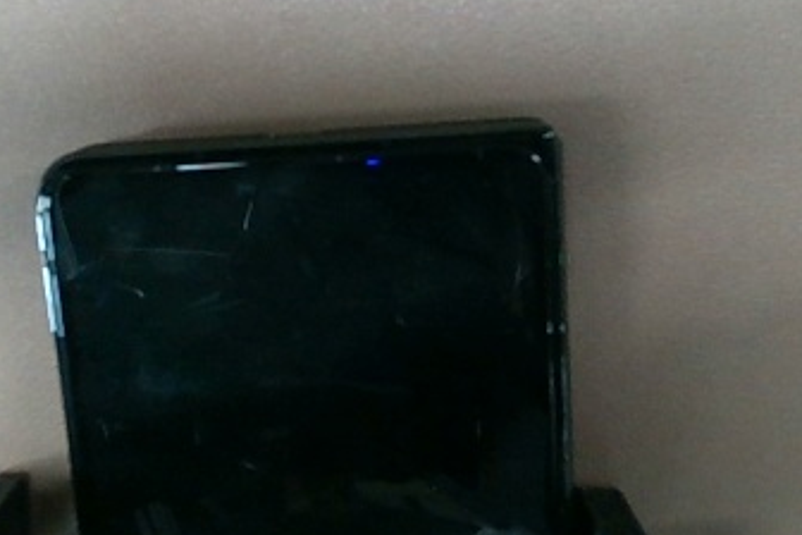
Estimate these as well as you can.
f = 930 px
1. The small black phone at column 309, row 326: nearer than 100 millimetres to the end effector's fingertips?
Yes
